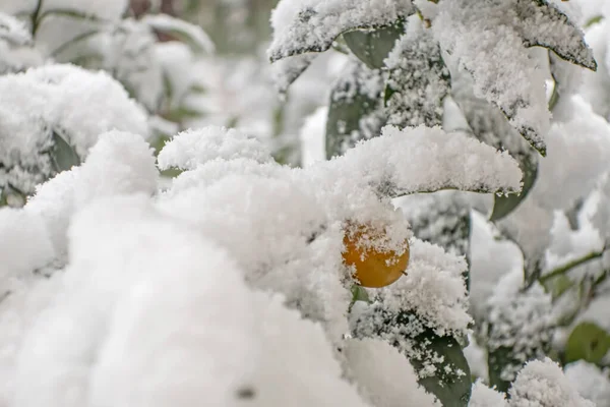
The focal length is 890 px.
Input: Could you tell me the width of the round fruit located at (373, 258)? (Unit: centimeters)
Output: 3.0cm
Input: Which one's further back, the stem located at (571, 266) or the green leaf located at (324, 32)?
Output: the stem
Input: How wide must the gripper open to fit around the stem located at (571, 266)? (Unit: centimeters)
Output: 0.5cm
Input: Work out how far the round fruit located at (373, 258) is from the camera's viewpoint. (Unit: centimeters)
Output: 39.0cm
